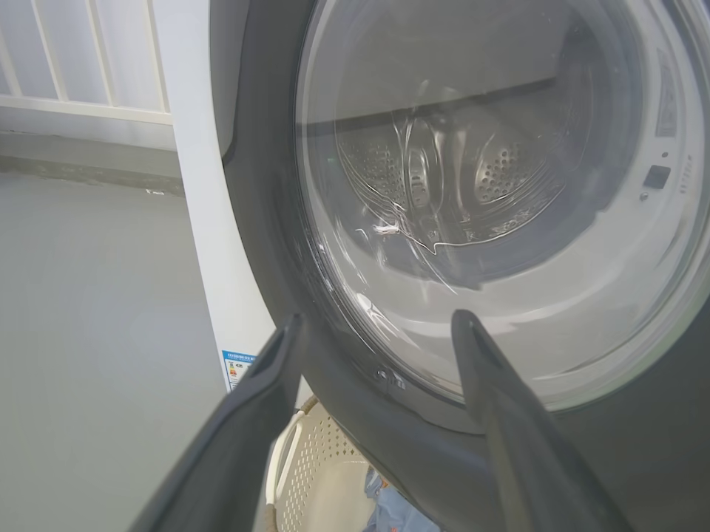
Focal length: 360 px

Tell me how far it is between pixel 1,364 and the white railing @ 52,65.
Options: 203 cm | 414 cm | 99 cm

99 cm

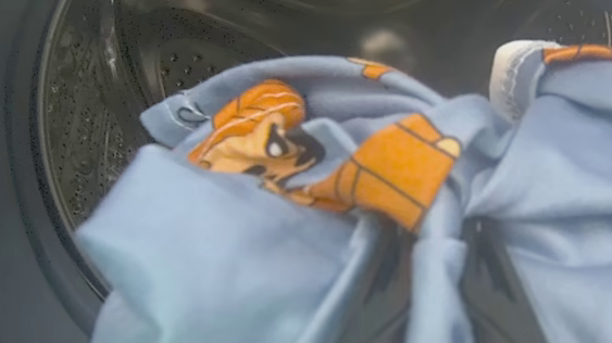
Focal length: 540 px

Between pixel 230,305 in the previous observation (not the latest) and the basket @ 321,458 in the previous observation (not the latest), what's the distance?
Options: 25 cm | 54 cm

25 cm

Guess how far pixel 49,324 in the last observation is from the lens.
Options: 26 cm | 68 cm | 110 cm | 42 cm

26 cm

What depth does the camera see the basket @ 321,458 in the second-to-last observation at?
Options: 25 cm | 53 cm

53 cm

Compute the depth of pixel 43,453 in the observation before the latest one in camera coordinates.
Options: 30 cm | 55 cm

55 cm

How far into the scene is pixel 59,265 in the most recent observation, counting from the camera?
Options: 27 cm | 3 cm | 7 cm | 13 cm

27 cm

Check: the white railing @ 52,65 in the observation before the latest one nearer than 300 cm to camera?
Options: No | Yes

Yes

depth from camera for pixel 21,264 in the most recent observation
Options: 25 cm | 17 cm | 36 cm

25 cm

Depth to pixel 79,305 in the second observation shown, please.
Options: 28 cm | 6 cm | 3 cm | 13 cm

28 cm

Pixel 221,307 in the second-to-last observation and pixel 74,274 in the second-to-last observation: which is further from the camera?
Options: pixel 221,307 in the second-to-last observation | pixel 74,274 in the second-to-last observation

pixel 74,274 in the second-to-last observation

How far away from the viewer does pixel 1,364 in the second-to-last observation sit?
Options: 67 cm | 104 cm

67 cm

